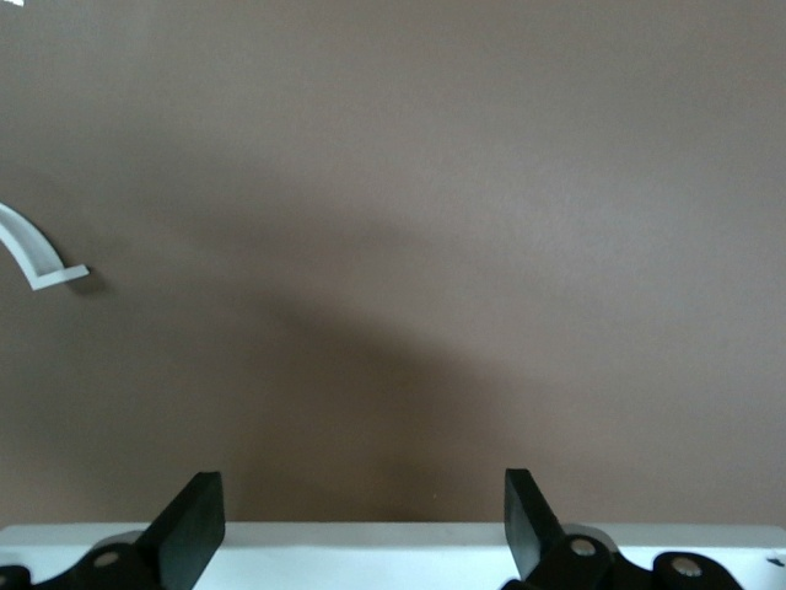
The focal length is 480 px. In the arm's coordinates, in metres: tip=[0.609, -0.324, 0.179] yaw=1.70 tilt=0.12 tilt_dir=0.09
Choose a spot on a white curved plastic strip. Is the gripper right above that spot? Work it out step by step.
White curved plastic strip: at (42, 267)
Where the gripper would land: (384, 330)
Error right in the image ≈ -0.236 m
Error up in the image ≈ 0.052 m
Image right, in the arm's axes = (cos(yaw), sin(yaw)) = (cos(1.70), sin(1.70)) = (-0.129, 0.992)
Image up, in the arm's axes = (-sin(yaw), cos(yaw)) = (-0.992, -0.129)
Move = error right × image right + error up × image up = -0.236 × (-0.129, 0.992) + 0.052 × (-0.992, -0.129) = (-0.021, -0.241) m
Goal = tip + move = (0.609, -0.324) + (-0.021, -0.241) = (0.588, -0.565) m
Distance to move = √((-0.021)² + (-0.241)²) = 0.242 m
Lined up (within 0.02 m)? 0.242 ≥ 0.02, so no
